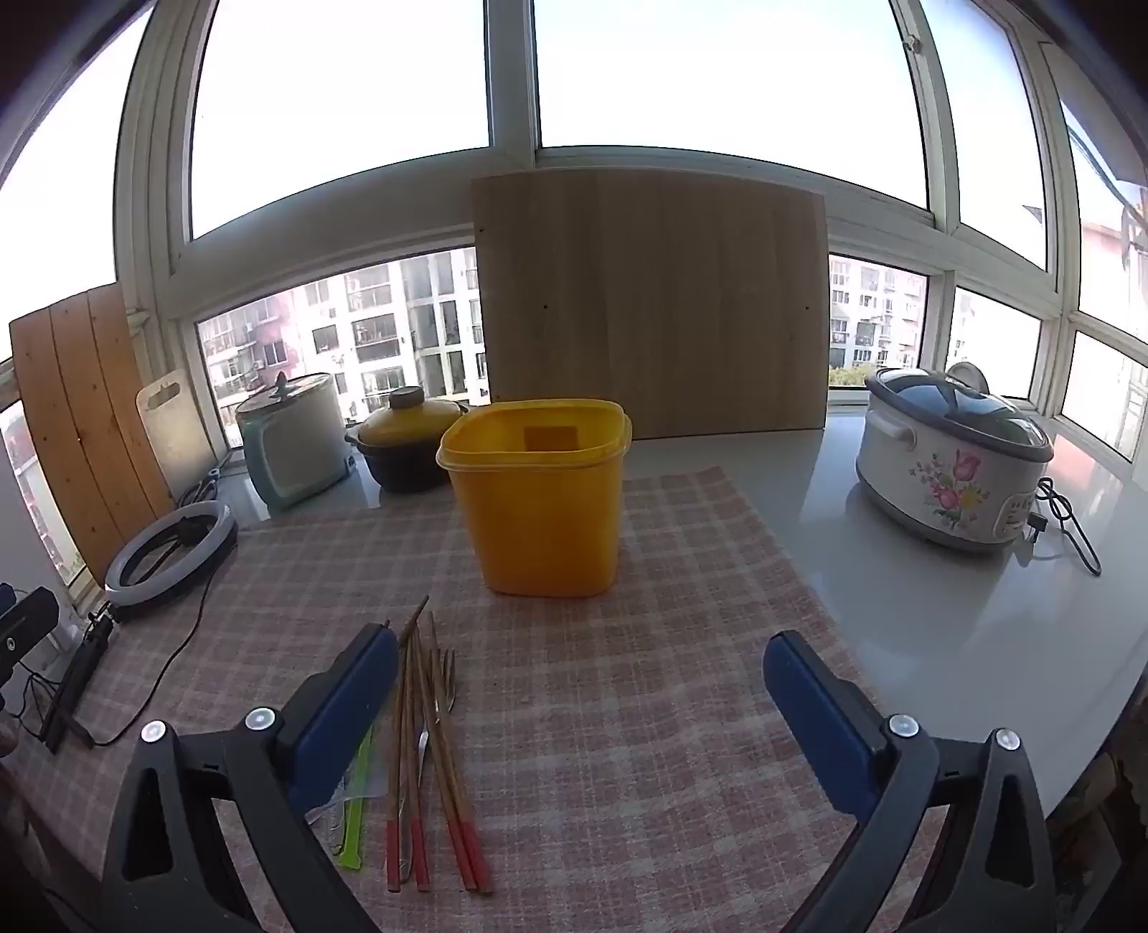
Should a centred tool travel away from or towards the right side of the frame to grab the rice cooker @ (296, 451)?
away from
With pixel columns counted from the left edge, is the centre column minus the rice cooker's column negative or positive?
positive
